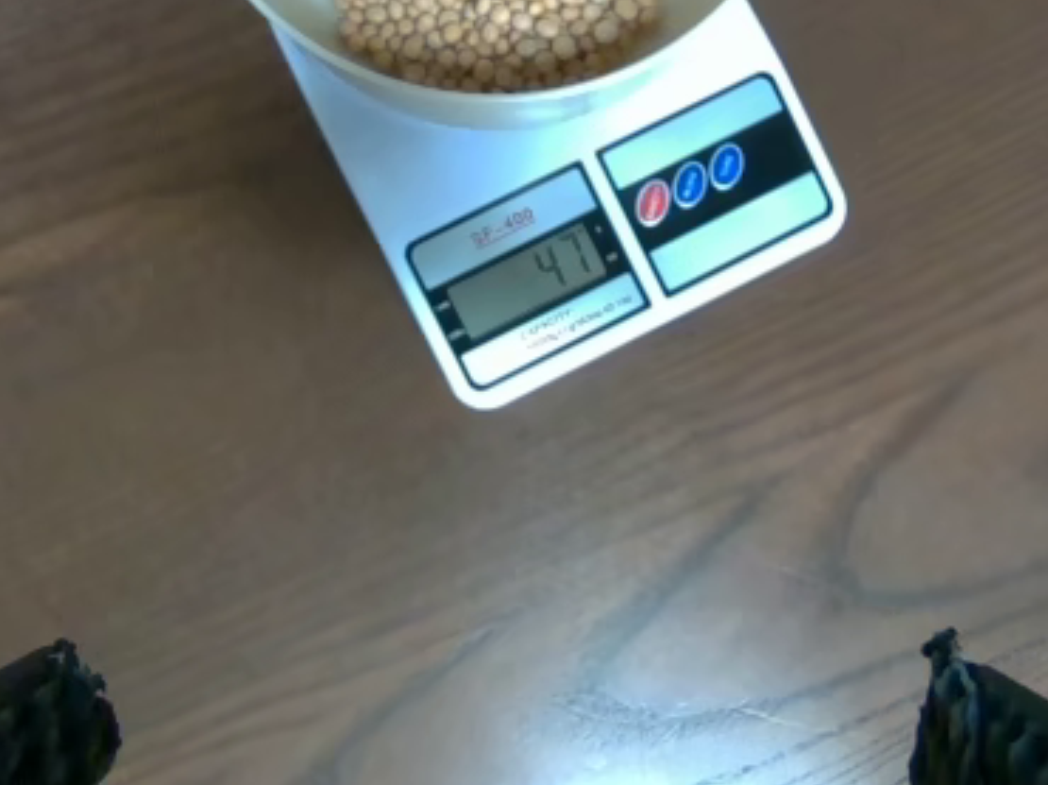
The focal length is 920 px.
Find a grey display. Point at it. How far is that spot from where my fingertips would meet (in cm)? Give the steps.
Where the fingertips would meet: pixel (514, 718), depth ≈ 9.5 cm
Grey display: pixel (556, 264), depth ≈ 31.3 cm
Forward = object depth - fingertip depth = 31.3 - 9.5 = 21.8 cm
Right of the fingertips ≈ 1.2 cm
Down from the fingertips ≈ -7.7 cm
Total distance = sqrt(forward^2 + right^2 + down^2) = sqrt(21.8^2 + 1.2^2 + (-7.7)^2) = 23.2 cm
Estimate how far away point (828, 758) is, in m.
0.316
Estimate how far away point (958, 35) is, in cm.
34.2
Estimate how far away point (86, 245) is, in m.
0.329
